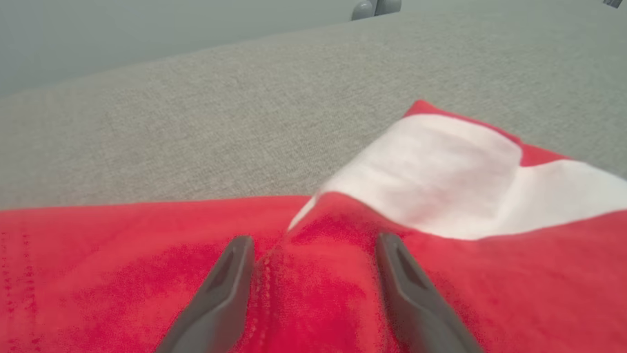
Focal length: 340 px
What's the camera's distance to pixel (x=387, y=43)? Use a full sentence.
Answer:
The z-distance from the camera to pixel (x=387, y=43) is 0.24 m.
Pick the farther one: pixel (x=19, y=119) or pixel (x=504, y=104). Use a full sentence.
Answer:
Looking at pixel (x=19, y=119) and pixel (x=504, y=104), the one further back is pixel (x=504, y=104).
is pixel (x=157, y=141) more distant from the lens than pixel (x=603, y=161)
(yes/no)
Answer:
No
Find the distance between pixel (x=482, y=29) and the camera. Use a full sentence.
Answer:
From where the picture was taken, pixel (x=482, y=29) is about 0.28 m away.
